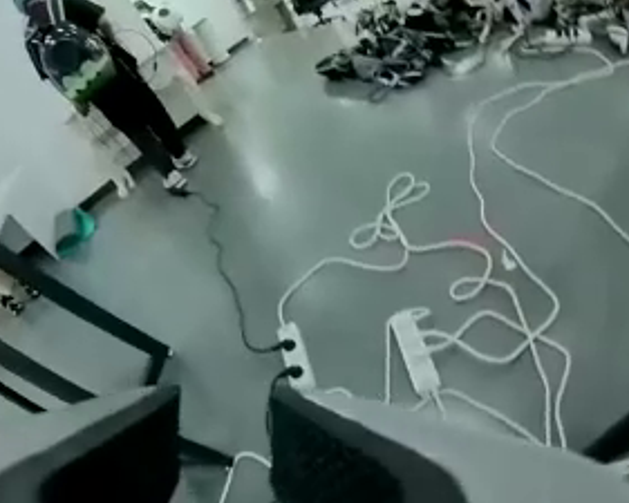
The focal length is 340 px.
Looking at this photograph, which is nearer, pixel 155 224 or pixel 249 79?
pixel 155 224

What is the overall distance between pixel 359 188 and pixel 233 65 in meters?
3.84

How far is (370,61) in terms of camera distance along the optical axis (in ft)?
5.97

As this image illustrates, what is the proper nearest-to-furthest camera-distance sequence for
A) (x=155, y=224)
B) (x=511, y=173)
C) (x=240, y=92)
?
(x=511, y=173)
(x=155, y=224)
(x=240, y=92)

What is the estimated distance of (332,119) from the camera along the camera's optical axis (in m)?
1.77

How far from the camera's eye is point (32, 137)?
195.4 centimetres

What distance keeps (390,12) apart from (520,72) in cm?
142.2

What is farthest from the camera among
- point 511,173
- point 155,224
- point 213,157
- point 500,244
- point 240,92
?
point 240,92

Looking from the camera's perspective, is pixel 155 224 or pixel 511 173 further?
pixel 155 224

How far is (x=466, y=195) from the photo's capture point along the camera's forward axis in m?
1.06

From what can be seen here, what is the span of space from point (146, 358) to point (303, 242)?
691mm

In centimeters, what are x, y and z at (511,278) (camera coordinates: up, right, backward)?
(-7.1, 49.2, -83.3)

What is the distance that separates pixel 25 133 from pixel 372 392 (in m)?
2.90

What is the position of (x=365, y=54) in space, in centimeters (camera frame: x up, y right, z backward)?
(115.9, 35.3, -187.2)

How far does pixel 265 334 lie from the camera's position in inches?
39.32

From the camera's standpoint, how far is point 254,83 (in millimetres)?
2967

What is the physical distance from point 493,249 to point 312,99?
1.61 meters

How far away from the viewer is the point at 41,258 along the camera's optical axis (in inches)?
88.93

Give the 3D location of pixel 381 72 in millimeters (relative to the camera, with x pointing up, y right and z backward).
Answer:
(996, 417, -1805)

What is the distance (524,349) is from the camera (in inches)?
27.97

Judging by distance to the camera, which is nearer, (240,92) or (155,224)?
(155,224)

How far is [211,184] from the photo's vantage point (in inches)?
72.57

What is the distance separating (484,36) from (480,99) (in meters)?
0.65
